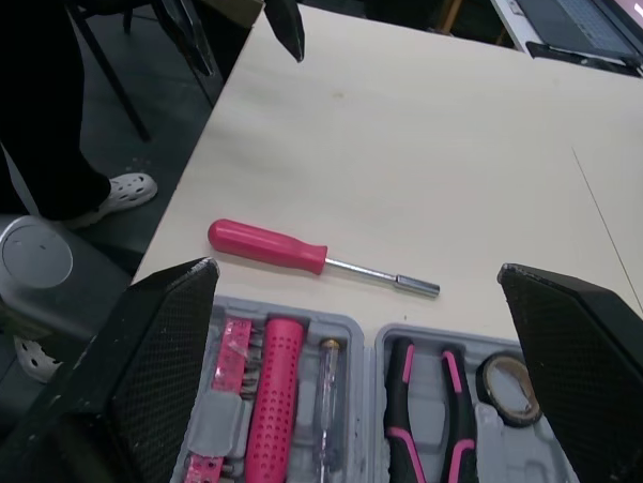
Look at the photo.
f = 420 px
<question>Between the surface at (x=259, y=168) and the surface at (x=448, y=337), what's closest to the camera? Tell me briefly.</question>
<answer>That's the surface at (x=448, y=337).</answer>
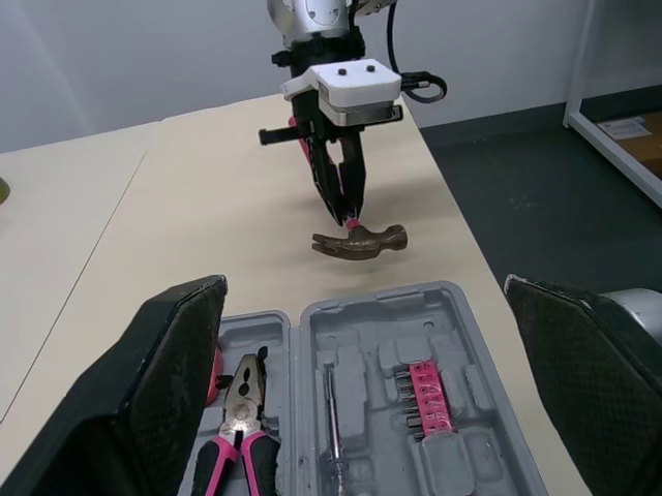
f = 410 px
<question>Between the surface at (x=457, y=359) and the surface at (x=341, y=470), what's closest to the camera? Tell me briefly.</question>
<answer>That's the surface at (x=341, y=470).</answer>
